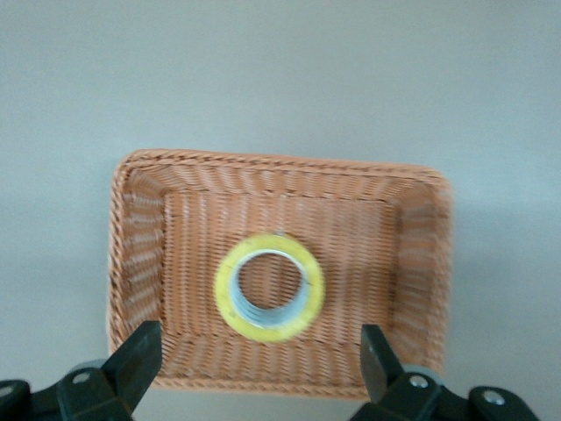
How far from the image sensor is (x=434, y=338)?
0.348 metres

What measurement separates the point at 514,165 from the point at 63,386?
46.8 centimetres

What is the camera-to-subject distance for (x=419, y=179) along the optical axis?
341 mm

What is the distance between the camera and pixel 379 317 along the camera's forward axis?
1.332ft

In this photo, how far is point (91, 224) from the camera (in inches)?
15.74

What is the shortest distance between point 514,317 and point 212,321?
1.206 ft

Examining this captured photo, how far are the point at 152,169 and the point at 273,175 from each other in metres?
0.125

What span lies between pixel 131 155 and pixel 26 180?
6.34 inches

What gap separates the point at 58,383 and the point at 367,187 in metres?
0.326

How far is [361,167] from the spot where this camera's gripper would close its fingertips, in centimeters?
22.5

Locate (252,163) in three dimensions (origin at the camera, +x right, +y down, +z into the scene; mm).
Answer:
(-31, -51, 344)

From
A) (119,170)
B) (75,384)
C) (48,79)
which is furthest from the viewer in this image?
(48,79)

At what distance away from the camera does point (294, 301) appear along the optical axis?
39.0 cm

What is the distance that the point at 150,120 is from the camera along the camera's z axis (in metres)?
0.394

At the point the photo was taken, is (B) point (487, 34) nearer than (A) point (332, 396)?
No

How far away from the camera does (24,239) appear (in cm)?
39.9

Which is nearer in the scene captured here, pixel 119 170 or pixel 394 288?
pixel 119 170

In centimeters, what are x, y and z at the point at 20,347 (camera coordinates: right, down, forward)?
(-31.6, 16.1, 40.6)

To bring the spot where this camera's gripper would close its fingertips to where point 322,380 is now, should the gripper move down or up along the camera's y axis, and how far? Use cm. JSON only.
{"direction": "down", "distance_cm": 11.6}

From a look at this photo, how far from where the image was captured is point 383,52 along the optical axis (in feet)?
1.287

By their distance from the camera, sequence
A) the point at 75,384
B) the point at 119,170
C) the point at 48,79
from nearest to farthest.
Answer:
the point at 75,384 < the point at 119,170 < the point at 48,79

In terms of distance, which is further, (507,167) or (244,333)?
(507,167)

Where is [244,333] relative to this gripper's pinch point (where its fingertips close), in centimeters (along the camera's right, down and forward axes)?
(-3.1, 6.3, 19.2)

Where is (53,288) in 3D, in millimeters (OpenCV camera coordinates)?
(-275, 90, 403)

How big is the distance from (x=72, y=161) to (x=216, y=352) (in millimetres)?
278

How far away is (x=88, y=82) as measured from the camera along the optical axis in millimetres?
391

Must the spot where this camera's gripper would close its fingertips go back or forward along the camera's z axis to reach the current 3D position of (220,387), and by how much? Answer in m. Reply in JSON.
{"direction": "forward", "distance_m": 0.188}
